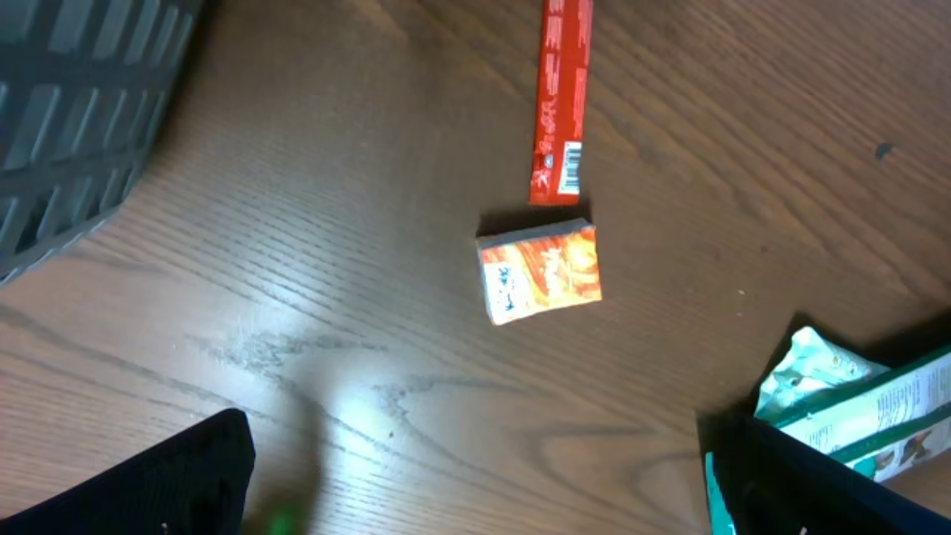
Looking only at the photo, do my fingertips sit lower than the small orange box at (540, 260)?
Yes.
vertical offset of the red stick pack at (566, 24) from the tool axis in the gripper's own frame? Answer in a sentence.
The gripper's vertical error to the red stick pack at (566, 24), expressed in its own frame, is 7.7 cm up.
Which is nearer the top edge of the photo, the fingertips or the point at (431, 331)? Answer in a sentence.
The point at (431, 331) is closer to the top edge than the fingertips.
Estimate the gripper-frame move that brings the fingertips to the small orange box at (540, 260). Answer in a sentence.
Move 3.7 cm right, 5.3 cm down and 19.5 cm forward.
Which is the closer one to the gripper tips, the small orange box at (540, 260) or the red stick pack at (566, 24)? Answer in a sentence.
Pretty sure it's the small orange box.
